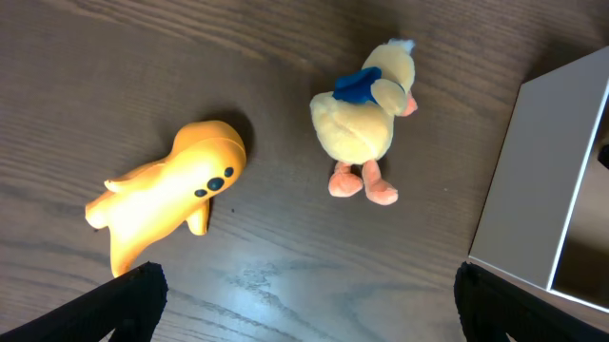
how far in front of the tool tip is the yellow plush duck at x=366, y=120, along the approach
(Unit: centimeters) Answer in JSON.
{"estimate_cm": 17}

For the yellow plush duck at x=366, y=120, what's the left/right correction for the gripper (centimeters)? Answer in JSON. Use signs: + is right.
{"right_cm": 5}

